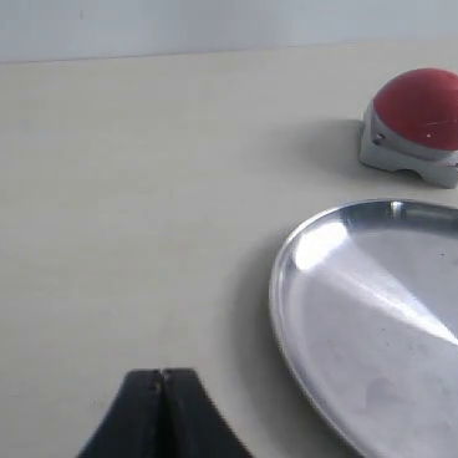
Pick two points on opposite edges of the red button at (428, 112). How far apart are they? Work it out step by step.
Actual size ≈ 6.8 cm
Opposite edges: (423, 145), (435, 68)
Apparent size = sqrt((435 - 423)^2 + (145 - 68)^2) = 78 px
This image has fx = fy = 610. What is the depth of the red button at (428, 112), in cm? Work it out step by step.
Distance = focal length * actual size / apparent size = 610 * 6.8 / 78 = 53.2 cm
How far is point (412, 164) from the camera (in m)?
0.531
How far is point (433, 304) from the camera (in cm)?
41.9
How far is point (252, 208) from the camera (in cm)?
47.5
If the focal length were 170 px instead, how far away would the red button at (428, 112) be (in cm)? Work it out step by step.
Distance = focal length * actual size / apparent size = 170 * 6.8 / 78 = 14.8 cm
